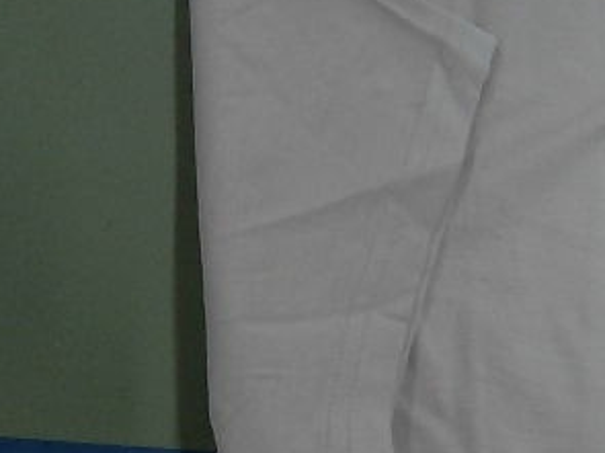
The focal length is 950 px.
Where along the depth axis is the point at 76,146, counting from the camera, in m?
Depth: 0.283 m.
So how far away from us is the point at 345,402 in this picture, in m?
About 0.279 m from the camera.
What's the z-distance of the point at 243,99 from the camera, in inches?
Close to 11.9 in.
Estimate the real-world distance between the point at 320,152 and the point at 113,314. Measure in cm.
About 8.2 cm apart.
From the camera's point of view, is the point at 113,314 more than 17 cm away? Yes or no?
yes
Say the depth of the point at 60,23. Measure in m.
The depth is 0.291 m.
